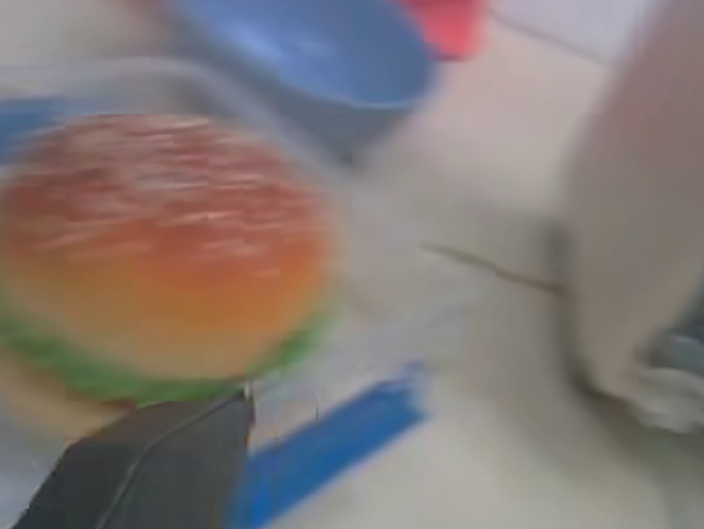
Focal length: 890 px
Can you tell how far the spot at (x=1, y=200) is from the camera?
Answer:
23.4cm
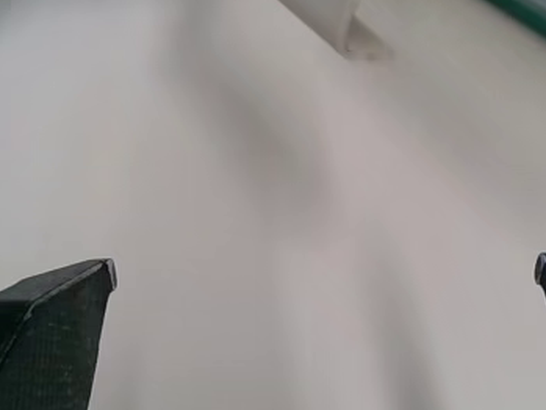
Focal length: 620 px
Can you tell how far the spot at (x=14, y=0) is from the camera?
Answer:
29.8cm
